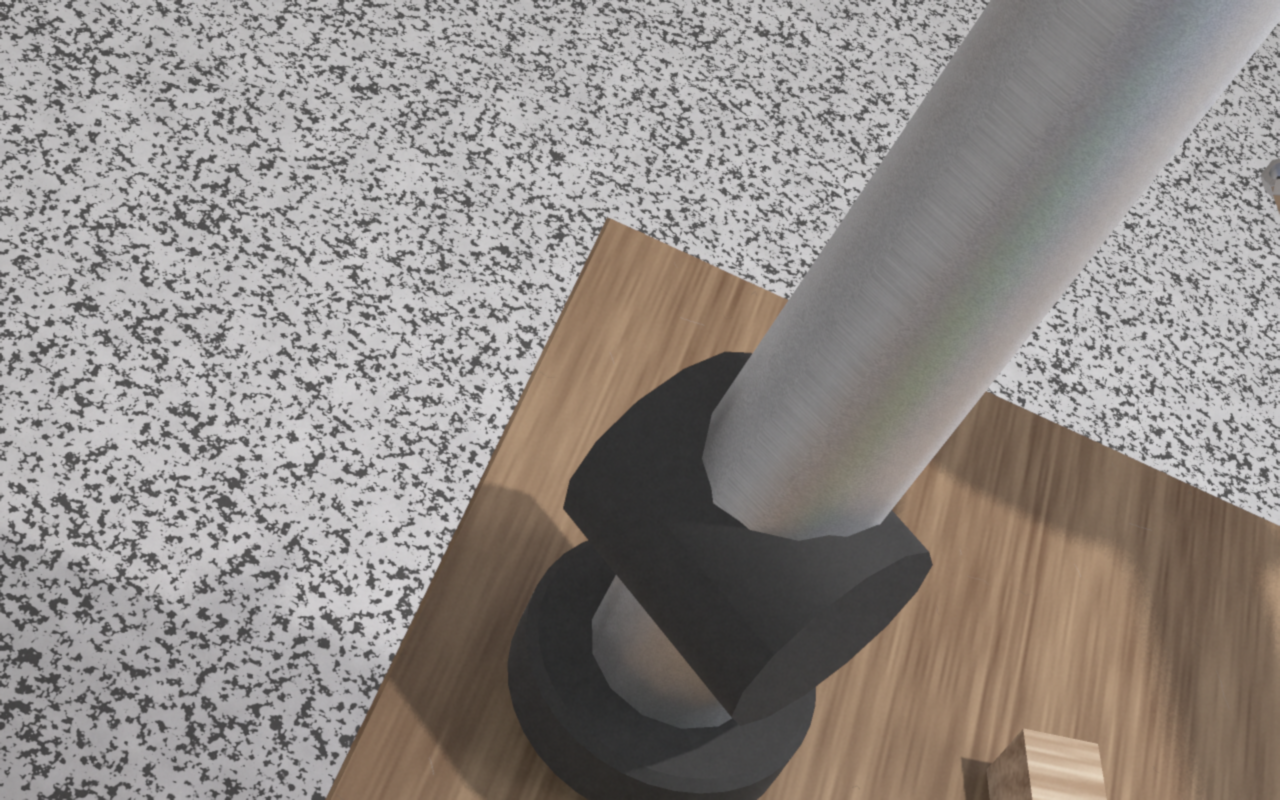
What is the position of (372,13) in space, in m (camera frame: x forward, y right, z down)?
(2.221, -0.310, -0.447)

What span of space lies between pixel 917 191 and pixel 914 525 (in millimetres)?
344

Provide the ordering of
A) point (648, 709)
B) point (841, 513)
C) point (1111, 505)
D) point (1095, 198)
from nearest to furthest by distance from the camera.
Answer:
point (1095, 198) < point (841, 513) < point (648, 709) < point (1111, 505)

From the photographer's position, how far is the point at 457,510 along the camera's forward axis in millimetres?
1792

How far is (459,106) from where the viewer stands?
7.100 feet

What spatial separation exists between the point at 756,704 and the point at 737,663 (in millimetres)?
35

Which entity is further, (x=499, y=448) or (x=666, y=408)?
(x=499, y=448)

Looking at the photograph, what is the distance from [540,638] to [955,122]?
0.283m

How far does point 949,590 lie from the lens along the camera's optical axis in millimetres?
886

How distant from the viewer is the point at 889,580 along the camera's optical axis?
0.680m

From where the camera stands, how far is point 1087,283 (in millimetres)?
2326

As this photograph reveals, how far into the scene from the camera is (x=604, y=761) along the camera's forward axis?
72.9 cm

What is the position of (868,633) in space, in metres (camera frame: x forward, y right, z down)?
(0.724, 0.086, 0.088)

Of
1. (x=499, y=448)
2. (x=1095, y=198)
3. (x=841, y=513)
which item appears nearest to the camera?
(x=1095, y=198)

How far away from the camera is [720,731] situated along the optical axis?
2.460ft

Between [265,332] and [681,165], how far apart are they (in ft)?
1.927

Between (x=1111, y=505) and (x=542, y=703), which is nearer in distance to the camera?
(x=542, y=703)

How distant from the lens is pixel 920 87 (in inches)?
97.63

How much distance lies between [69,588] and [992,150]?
47.85 inches

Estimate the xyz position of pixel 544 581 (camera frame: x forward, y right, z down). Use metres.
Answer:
(0.772, -0.038, 0.073)

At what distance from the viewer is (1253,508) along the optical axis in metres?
2.157

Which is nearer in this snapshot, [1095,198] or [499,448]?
[1095,198]

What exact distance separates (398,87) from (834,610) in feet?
5.201
